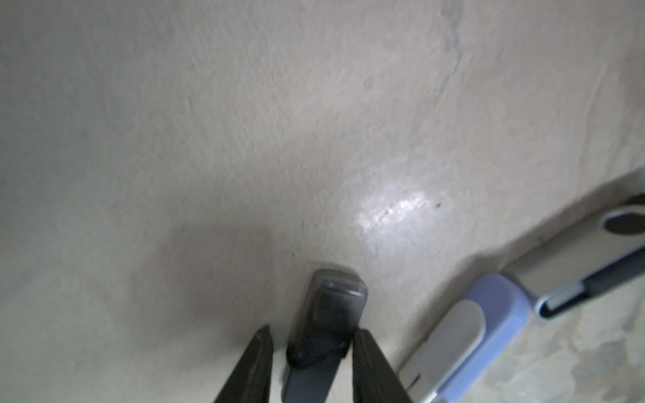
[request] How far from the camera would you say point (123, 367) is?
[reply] Roughly 8.8 cm.
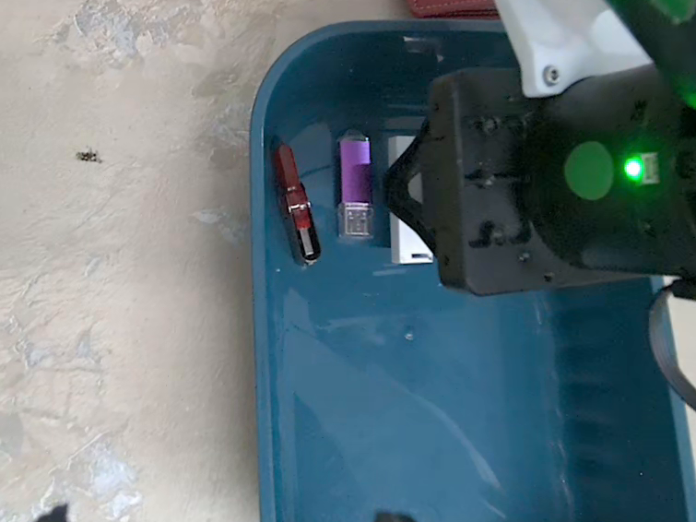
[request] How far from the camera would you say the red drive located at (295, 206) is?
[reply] Roughly 29.5 cm.
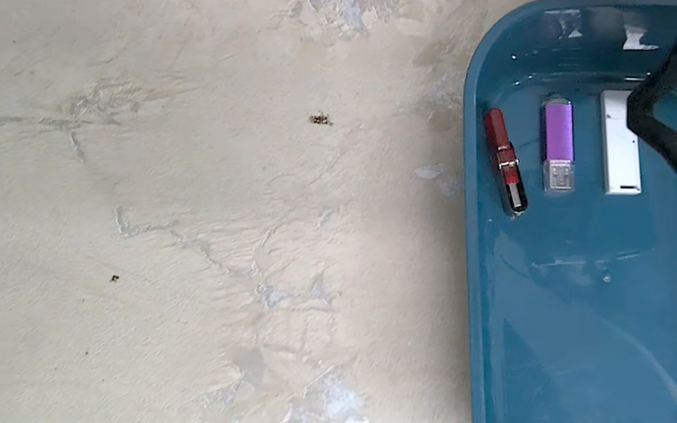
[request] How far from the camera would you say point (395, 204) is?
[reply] Roughly 30.2 cm.
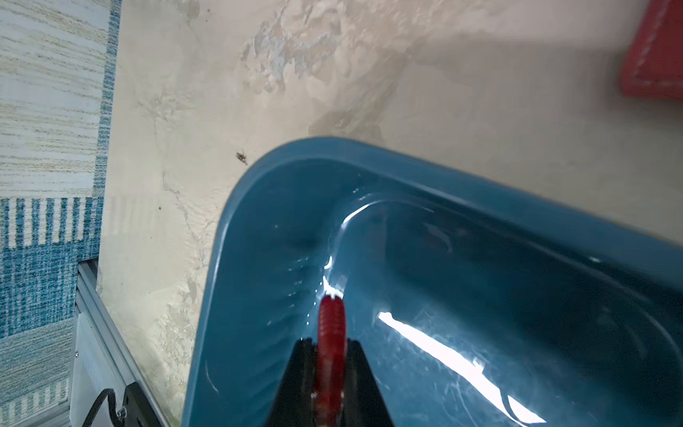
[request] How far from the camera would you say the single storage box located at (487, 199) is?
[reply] Roughly 5.4 cm.
